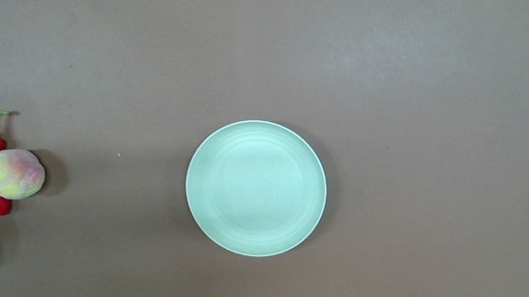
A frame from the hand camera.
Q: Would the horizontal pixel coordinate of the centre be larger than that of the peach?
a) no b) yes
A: b
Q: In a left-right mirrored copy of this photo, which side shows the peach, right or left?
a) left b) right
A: b
